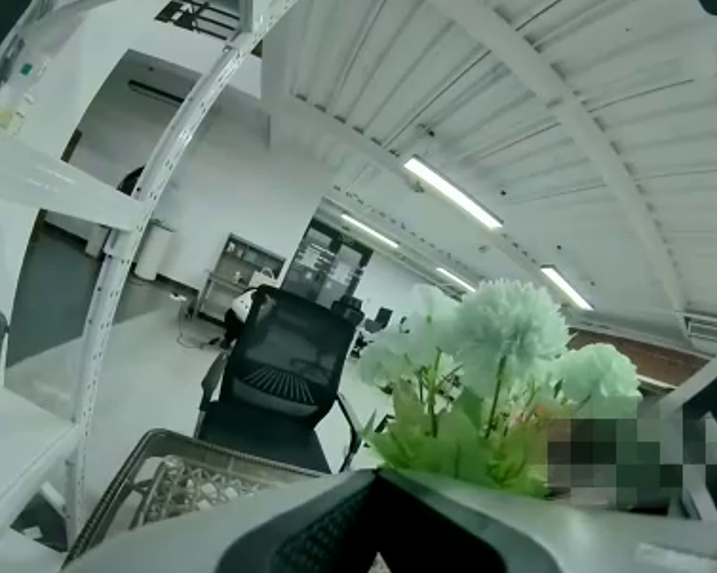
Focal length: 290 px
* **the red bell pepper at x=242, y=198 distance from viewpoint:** not in view
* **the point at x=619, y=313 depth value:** 368 cm
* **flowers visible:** yes
